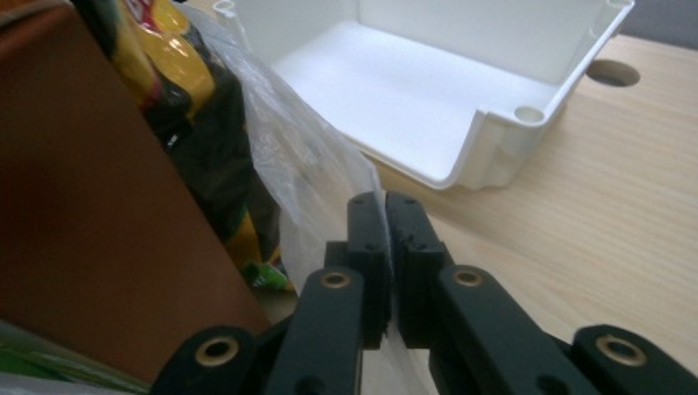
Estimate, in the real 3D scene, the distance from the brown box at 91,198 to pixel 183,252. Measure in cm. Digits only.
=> 4
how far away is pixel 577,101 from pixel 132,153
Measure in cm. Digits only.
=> 37
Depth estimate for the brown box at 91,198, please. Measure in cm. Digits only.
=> 8
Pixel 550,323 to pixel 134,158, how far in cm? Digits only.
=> 22
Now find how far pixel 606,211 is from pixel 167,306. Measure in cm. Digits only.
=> 28
